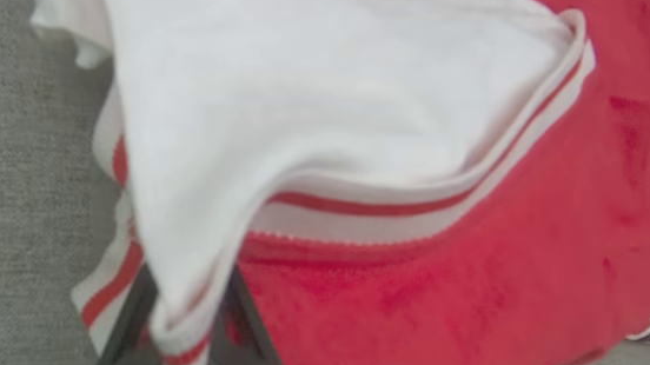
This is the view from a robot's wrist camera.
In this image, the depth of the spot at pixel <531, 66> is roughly fifteen centimetres.
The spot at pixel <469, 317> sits seventeen centimetres from the camera.
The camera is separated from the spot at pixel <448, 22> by fourteen centimetres.
